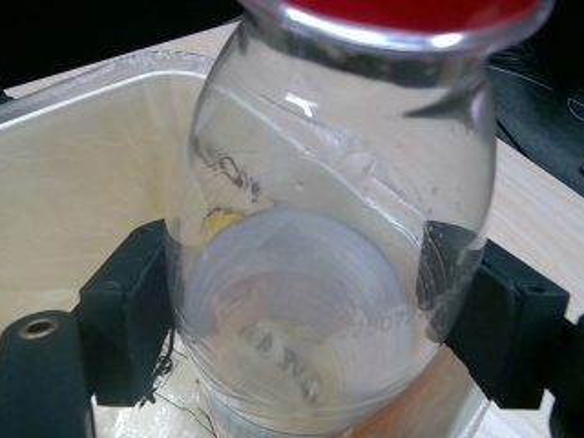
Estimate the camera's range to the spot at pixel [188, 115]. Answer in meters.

The depth is 0.174 m.

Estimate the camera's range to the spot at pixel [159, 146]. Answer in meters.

The depth is 0.180 m.

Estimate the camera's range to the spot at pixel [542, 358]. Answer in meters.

The depth is 0.073 m.

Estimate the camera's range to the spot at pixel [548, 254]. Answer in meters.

The depth is 0.331 m.

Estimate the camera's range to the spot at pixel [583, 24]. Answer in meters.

The depth is 1.417 m.

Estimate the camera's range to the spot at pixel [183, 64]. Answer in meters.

The depth is 0.159 m.

